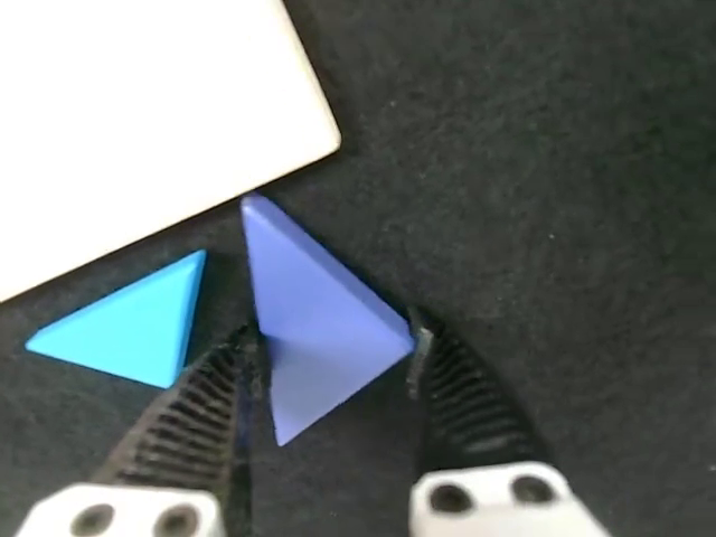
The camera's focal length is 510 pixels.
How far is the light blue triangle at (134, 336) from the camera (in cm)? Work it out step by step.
Actual size ≈ 2.4 cm
Opposite edges: (113, 294), (159, 386)
Size in pixels = sqrt((159 - 113)^2 + (386 - 294)^2) = 103 px
Depth = focal length * actual size / size in pixels = 510 * 2.4 / 103 = 11.9 cm
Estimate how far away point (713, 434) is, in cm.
13.3
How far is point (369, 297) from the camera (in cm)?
11.2
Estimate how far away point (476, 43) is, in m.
0.09
